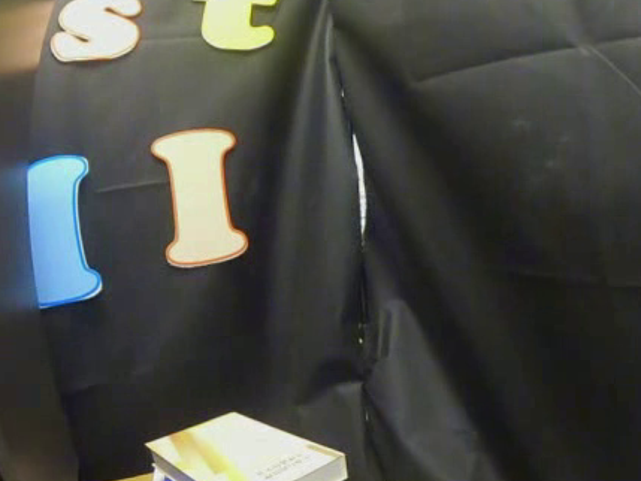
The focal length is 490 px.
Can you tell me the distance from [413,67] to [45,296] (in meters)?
0.749

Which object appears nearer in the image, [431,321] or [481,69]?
[481,69]

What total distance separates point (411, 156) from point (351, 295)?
35.6 centimetres

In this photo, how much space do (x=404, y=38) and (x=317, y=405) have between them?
0.860 metres

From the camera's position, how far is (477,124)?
2.246 feet

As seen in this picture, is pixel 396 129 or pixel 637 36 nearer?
pixel 637 36

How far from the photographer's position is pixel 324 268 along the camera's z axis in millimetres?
999

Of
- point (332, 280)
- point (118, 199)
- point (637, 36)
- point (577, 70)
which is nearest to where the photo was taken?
point (637, 36)

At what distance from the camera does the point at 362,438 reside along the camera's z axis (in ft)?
3.091

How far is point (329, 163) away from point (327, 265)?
253 millimetres

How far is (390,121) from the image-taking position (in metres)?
0.898

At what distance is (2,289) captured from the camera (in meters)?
0.410

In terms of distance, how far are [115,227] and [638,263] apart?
2.663 ft

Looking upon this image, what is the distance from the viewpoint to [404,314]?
3.094 ft

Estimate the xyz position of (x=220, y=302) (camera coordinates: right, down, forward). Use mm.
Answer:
(-193, 129, 903)

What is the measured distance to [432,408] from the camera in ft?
2.835

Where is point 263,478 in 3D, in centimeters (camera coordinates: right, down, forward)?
(-7.7, 32.3, 51.3)

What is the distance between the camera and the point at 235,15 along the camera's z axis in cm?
100.3

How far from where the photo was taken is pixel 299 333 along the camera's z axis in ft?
3.190

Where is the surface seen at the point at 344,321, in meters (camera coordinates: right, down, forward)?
(0.050, 0.192, 0.984)

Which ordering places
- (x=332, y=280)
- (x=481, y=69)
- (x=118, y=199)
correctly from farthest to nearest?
1. (x=332, y=280)
2. (x=118, y=199)
3. (x=481, y=69)

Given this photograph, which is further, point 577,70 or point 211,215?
point 211,215

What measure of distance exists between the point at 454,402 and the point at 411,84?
0.678 meters
